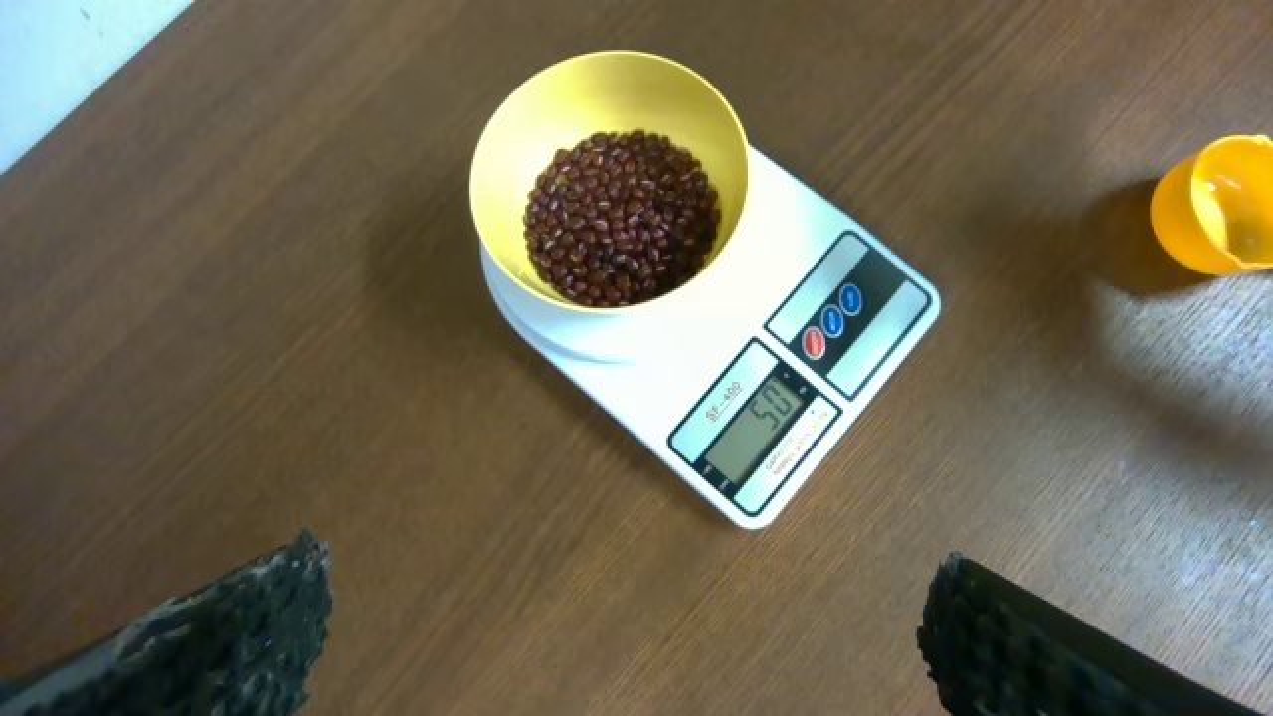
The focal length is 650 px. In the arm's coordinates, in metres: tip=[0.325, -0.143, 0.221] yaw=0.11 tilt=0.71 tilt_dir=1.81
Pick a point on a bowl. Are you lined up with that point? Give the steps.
Bowl: at (617, 90)
Spot straight below the gripper: (686, 544)
Offset right in the picture ≈ -0.027 m
Offset up in the picture ≈ 0.204 m
Picture right, in the arm's axes = (cos(yaw), sin(yaw)) = (cos(0.11), sin(0.11)) = (0.994, 0.110)
Picture up, in the arm's axes = (-sin(yaw), cos(yaw)) = (-0.110, 0.994)
Move = offset right · picture right + offset up · picture up = -0.027 · (0.994, 0.110) + 0.204 · (-0.110, 0.994) = (-0.049, 0.200) m
Goal = tip + move = (0.325, -0.143) + (-0.049, 0.200) = (0.276, 0.057) m
Length of the move = √((-0.049)² + 0.200²) = 0.206 m
Lined up (within 0.02 m)? 0.206 ≥ 0.02, so no
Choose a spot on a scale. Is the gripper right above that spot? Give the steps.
Scale: at (740, 378)
Spot straight below the gripper: (686, 544)
Offset right in the picture ≈ 0.028 m
Offset up in the picture ≈ 0.077 m
Picture right, in the arm's axes = (cos(yaw), sin(yaw)) = (cos(0.11), sin(0.11)) = (0.994, 0.110)
Picture up, in the arm's axes = (-sin(yaw), cos(yaw)) = (-0.110, 0.994)
Move = offset right · picture right + offset up · picture up = 0.028 · (0.994, 0.110) + 0.077 · (-0.110, 0.994) = (0.019, 0.080) m
Goal = tip + move = (0.325, -0.143) + (0.019, 0.080) = (0.344, -0.063) m
Length of the move = √(0.019² + 0.080²) = 0.082 m
Lined up (within 0.02 m)? 0.082 ≥ 0.02, so no
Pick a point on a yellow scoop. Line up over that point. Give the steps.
Yellow scoop: at (1214, 195)
Spot straight below the gripper: (686, 544)
Offset right in the picture ≈ 0.266 m
Offset up in the picture ≈ 0.170 m
Picture right, in the arm's axes = (cos(yaw), sin(yaw)) = (cos(0.11), sin(0.11)) = (0.994, 0.110)
Picture up, in the arm's axes = (-sin(yaw), cos(yaw)) = (-0.110, 0.994)
Move = offset right · picture right + offset up · picture up = 0.266 · (0.994, 0.110) + 0.170 · (-0.110, 0.994) = (0.246, 0.198) m
Goal = tip + move = (0.325, -0.143) + (0.246, 0.198) = (0.571, 0.055) m
Length of the move = √(0.246² + 0.198²) = 0.316 m
Lined up to begin with (within 0.02 m)? 0.316 ≥ 0.02, so no
